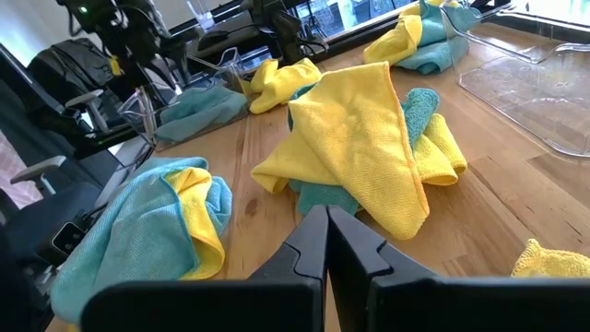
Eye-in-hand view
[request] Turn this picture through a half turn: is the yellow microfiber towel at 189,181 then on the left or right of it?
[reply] Right.
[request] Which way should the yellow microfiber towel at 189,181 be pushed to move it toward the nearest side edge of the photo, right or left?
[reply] Left.
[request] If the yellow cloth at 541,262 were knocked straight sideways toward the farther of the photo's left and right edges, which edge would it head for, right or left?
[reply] Left.
